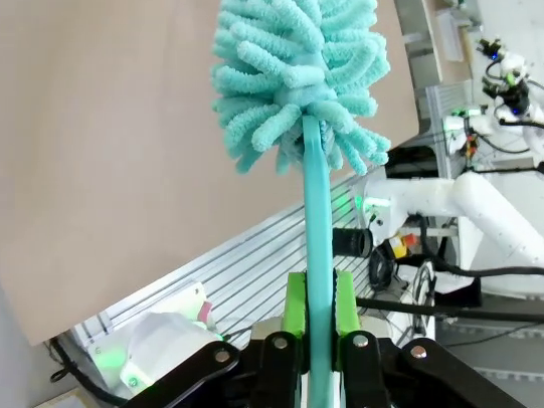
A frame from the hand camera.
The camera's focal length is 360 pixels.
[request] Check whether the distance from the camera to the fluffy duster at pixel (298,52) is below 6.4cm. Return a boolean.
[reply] false
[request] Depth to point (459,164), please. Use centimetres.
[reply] 215.4cm
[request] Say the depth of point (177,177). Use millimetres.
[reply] 460mm
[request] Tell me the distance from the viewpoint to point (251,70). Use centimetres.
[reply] 14.2cm
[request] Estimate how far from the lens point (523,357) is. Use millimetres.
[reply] 2400mm
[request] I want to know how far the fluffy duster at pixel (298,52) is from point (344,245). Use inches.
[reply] 33.4in
